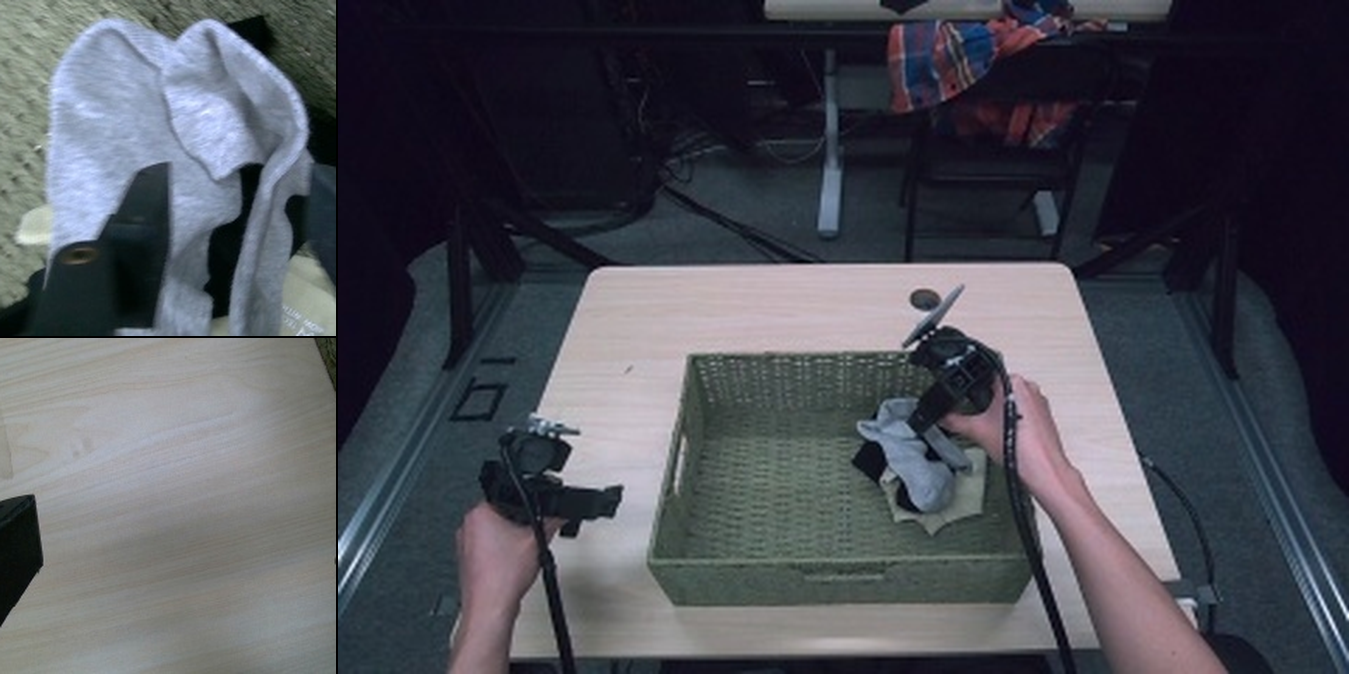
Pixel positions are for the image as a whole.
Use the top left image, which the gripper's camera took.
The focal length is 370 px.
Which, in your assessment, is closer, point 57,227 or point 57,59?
point 57,227

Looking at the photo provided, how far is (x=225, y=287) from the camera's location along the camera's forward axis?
0.163 metres

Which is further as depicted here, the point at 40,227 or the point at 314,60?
the point at 314,60

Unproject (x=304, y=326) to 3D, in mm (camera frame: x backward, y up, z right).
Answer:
(-162, -72, 62)

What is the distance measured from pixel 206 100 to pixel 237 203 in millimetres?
42

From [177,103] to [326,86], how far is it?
8.3 cm

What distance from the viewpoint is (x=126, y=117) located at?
135mm

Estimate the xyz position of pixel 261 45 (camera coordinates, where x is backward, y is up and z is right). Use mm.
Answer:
(-176, 59, 45)

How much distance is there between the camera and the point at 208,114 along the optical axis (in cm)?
13.3

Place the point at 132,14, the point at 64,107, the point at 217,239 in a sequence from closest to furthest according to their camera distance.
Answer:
the point at 64,107
the point at 217,239
the point at 132,14

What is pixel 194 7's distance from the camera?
192 millimetres

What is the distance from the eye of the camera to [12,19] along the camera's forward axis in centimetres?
21.2

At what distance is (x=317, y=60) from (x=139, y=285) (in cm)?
15.0

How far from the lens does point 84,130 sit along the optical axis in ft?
0.412

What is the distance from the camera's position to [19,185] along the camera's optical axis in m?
0.212

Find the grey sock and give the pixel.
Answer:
[187, 126]

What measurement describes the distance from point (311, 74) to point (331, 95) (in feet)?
0.047

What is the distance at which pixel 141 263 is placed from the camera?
7.2 centimetres
